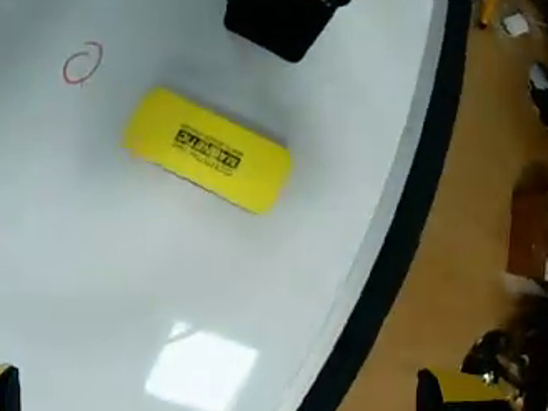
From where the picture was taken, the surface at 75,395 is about 0.22 m away.
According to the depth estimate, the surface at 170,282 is 0.24 m from the camera.
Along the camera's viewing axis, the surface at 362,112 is 0.28 m out.
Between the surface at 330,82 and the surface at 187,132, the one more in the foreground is the surface at 187,132.
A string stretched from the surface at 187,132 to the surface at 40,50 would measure 0.16 m.
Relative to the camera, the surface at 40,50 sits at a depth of 0.23 m.
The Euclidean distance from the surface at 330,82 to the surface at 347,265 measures 0.15 m.
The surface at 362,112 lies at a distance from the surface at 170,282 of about 0.20 m.
